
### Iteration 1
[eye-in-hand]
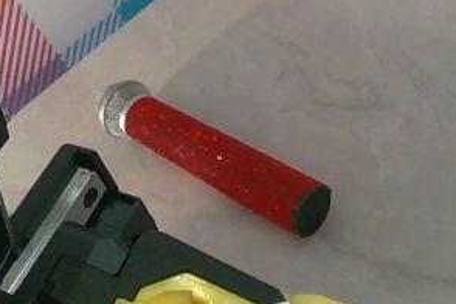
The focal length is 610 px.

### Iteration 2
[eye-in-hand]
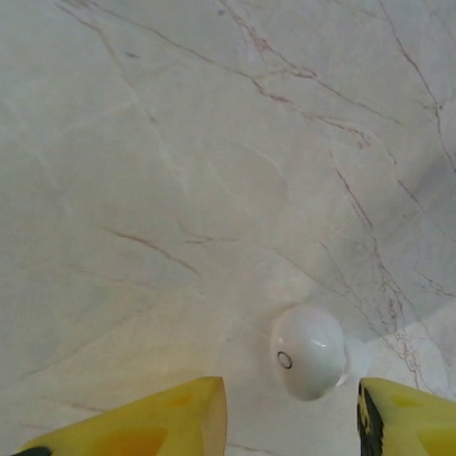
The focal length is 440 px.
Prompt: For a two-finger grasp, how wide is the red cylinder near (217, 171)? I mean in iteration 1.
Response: 0.039 metres.

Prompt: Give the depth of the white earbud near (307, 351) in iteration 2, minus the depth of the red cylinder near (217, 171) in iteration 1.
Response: -0.345 metres.

